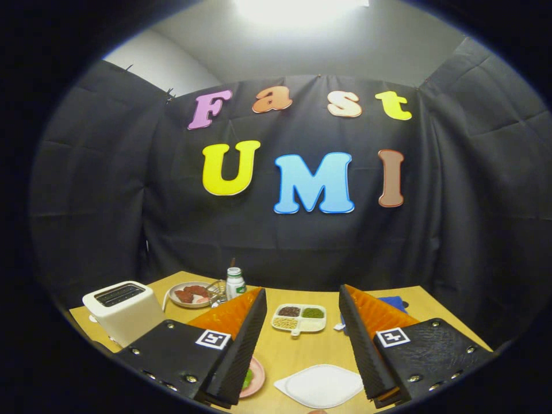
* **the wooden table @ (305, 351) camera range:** 0.304 metres
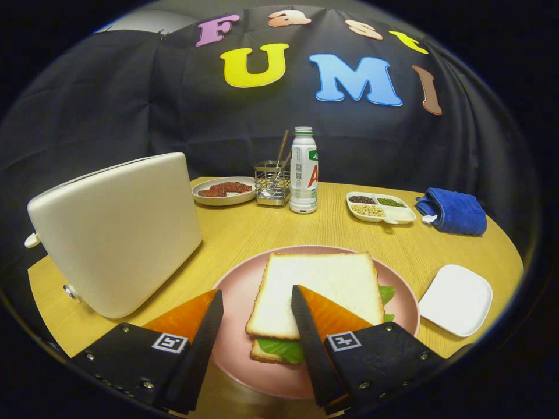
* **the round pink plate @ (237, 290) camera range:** 0.177 metres
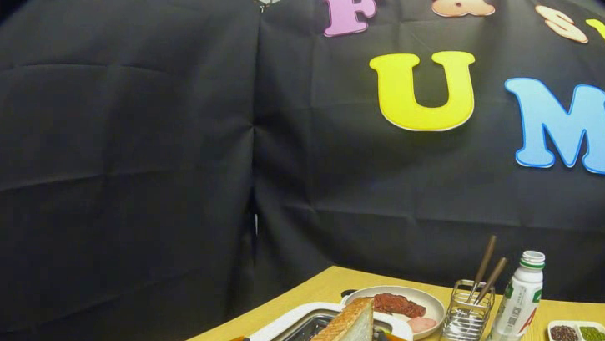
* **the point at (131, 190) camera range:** 0.642 metres
